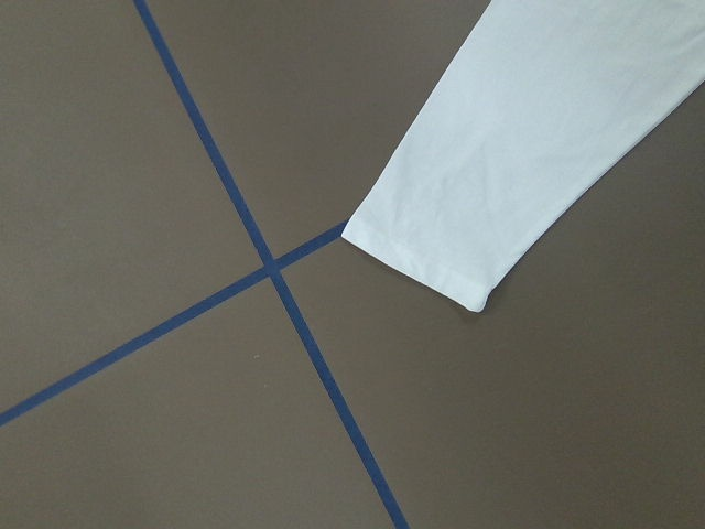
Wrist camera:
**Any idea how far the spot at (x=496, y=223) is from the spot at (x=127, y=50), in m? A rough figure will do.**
0.37 metres

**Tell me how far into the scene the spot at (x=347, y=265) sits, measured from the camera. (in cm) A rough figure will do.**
43 centimetres

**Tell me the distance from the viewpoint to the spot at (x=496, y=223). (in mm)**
417 millimetres

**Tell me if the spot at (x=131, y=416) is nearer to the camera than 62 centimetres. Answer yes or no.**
yes

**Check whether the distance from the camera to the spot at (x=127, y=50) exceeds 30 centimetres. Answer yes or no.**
yes

